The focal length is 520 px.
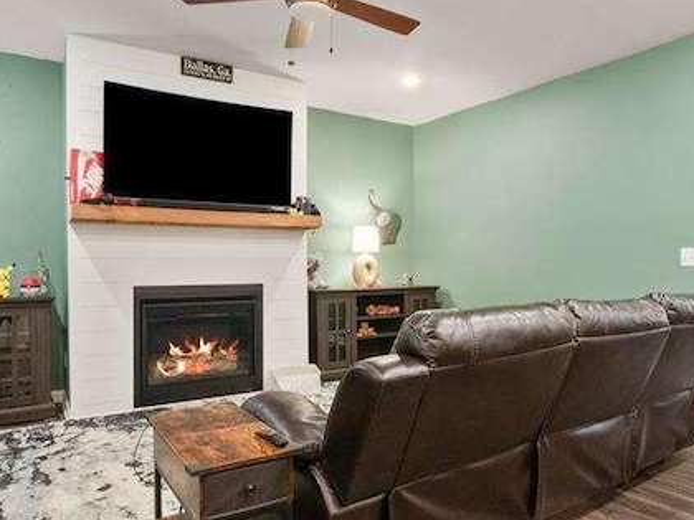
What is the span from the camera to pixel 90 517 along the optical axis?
2.42m

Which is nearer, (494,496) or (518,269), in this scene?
(494,496)

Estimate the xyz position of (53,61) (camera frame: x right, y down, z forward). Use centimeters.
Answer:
(-231, -158, 444)

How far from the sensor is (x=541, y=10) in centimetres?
332

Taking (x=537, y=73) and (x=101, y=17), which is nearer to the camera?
(x=101, y=17)

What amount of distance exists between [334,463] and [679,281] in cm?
322

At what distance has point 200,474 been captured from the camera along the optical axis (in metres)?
1.38

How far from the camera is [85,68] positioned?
3990mm

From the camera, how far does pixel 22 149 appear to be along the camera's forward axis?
171 inches

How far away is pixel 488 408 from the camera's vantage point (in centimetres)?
168

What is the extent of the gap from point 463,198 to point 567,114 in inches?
58.0

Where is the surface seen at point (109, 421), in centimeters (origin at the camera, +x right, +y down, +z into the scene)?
(-165, 114, 384)

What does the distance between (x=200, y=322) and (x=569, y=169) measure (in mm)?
3418

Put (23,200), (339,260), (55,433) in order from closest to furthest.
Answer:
(55,433), (23,200), (339,260)

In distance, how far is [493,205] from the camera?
522cm

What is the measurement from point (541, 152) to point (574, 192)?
535mm

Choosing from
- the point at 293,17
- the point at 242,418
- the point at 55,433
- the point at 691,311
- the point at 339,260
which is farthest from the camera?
the point at 339,260

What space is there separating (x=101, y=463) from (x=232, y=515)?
1.98 metres

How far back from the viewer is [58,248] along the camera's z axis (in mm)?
4457

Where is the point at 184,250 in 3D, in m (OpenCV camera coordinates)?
(-1.29, -0.08, 4.36)

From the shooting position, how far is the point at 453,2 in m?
3.27

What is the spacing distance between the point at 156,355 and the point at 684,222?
4.13m
